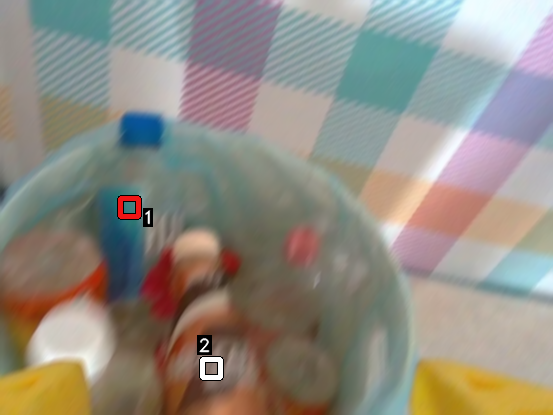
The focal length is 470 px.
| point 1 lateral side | Left. |
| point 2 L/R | Left. |
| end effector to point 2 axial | 11.8 cm. |
